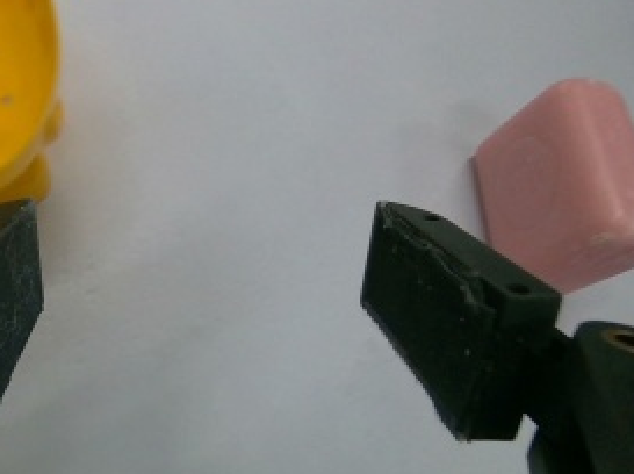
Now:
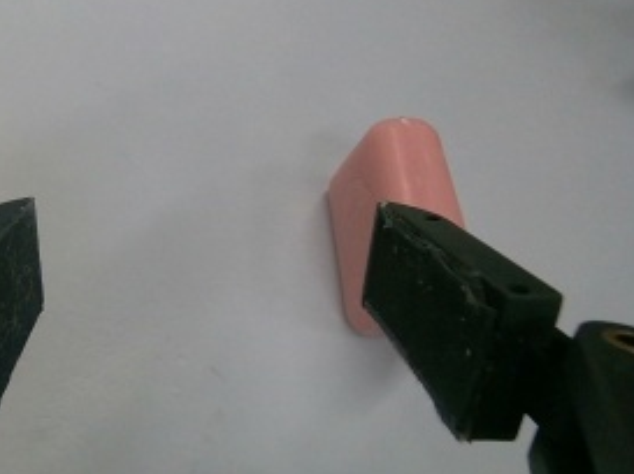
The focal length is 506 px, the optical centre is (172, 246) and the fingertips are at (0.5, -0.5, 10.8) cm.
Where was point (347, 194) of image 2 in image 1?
[505, 154]
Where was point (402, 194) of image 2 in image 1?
[591, 151]
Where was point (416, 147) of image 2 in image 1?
[601, 108]
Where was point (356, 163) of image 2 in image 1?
[525, 123]
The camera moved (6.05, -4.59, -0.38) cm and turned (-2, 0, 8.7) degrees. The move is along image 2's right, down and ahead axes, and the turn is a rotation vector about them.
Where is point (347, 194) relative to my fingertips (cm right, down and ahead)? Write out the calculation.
Same point in image 1: (505, 154)
Lens distortion: small
Corrected for the turn = (505, 154) rotated by (2, 0, -8.7) degrees = (489, 86)
Shift in x = 489 - 347 = 142 px
Pixels from centre = 489 - 172 = 317 px
Depth = (focal length * move right - pixels from centre * move ahead) / shift = (506 * 6.05 - 317 * (-0.38)) / 142 = (3061.3 - (-120.46)) / 142 = 3181.76 / 142 = 22.4 cm
Right of the camera = (x - centre x) * depth / focal length = (347 - 172) * 22.4 / 506 = 7.7 cm
Down from the camera = (y - centre y) * depth / focal length = (194 - 246) * 22.4 / 506 = -2.3 cm
From the fingertips = (right, down, depth) - fingertips = (7.7, -2.3, 22.4) - (0.5, -0.5, 10.8) = (7.2, -1.8, 11.6) cm
Would the fingertips close on that exact spot? no
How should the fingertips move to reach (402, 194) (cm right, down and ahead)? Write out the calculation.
Same point in image 1: (591, 151)
Lens distortion: small
Corrected for the turn = (591, 151) rotated by (2, 0, -8.7) degrees = (574, 70)
Shift in x = 574 - 402 = 172 px
Pixels from centre = 574 - 172 = 402 px
Depth = (focal length * move right - pixels from centre * move ahead) / shift = (506 * 6.05 - 402 * (-0.38)) / 172 = (3061.3 - (-152.76)) / 172 = 3214.06 / 172 = 18.7 cm
Right of the camera = (x - centre x) * depth / focal length = (402 - 172) * 18.7 / 506 = 8.5 cm
Down from the camera = (y - centre y) * depth / focal length = (194 - 246) * 18.7 / 506 = -1.9 cm
From the fingertips = (right, down, depth) - fingertips = (8.5, -1.9, 18.7) - (0.5, -0.5, 10.8) = (8.0, -1.4, 7.9) cm
Would the fingertips close on that exact spot? no
